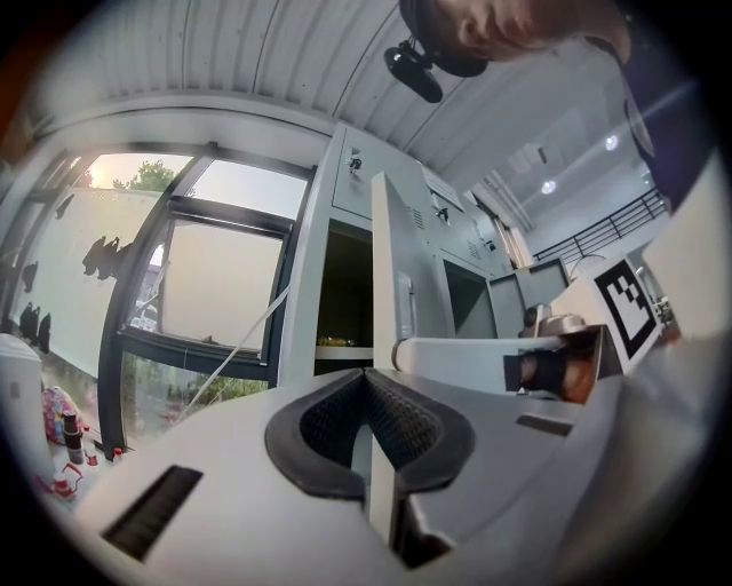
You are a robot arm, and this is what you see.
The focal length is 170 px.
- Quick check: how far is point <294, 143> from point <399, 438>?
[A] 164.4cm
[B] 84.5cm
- A
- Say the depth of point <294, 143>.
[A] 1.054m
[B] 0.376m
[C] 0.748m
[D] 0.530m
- A
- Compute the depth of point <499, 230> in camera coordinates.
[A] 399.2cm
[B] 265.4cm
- A
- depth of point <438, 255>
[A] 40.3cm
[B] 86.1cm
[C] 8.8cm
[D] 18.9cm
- A
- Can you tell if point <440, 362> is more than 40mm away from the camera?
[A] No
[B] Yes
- B
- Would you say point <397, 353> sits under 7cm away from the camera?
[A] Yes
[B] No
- B
